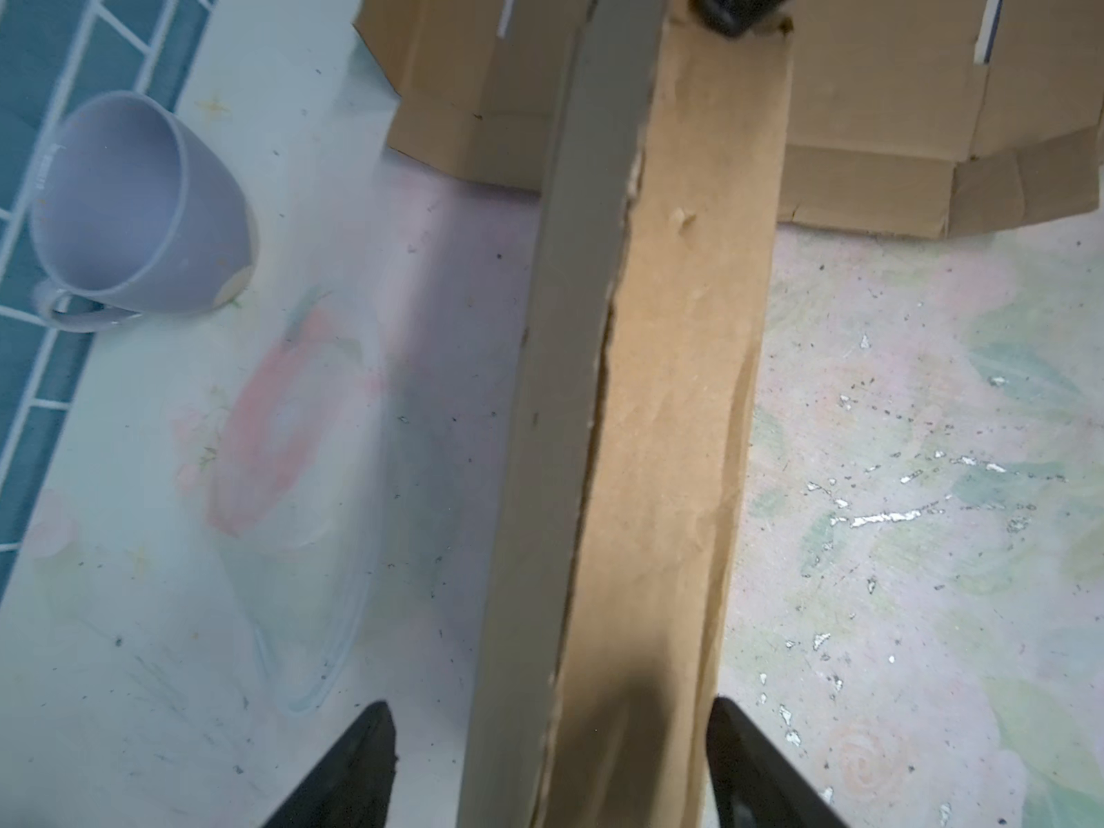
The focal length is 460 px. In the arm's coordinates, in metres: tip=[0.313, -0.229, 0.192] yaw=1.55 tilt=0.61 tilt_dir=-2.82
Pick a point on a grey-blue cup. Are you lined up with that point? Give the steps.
Grey-blue cup: pixel (143, 225)
Where the gripper would land if lowered straight down: (612, 578)
Gap right in the image: about -0.326 m
Gap up in the image: about 0.228 m
Image right, in the arm's axes = (cos(yaw), sin(yaw)) = (cos(1.55), sin(1.55)) = (0.021, 1.000)
Image up, in the arm's axes = (-sin(yaw), cos(yaw)) = (-1.000, 0.021)
Move = gap right * image right + gap up * image up = -0.326 * (0.021, 1.000) + 0.228 * (-1.000, 0.021) = (-0.235, -0.321) m
Goal = tip + move = (0.313, -0.229) + (-0.235, -0.321) = (0.078, -0.550) m
Distance to move = sqrt((-0.235)^2 + (-0.321)^2) = 0.398 m
Lined up (within 0.02 m)? 0.398 >= 0.02, so no
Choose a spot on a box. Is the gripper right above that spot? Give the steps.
Box: pixel (957, 122)
Where the gripper would land if lowered straight down: (612, 578)
Gap right in the image: about 0.186 m
Gap up in the image: about 0.229 m
Image right, in the arm's axes = (cos(yaw), sin(yaw)) = (cos(1.55), sin(1.55)) = (0.021, 1.000)
Image up, in the arm's axes = (-sin(yaw), cos(yaw)) = (-1.000, 0.021)
Move = gap right * image right + gap up * image up = 0.186 * (0.021, 1.000) + 0.229 * (-1.000, 0.021) = (-0.225, 0.191) m
Goal = tip + move = (0.313, -0.229) + (-0.225, 0.191) = (0.088, -0.038) m
Distance to move = sqrt((-0.225)^2 + 0.191^2) = 0.295 m
Lined up (within 0.02 m)? 0.295 >= 0.02, so no
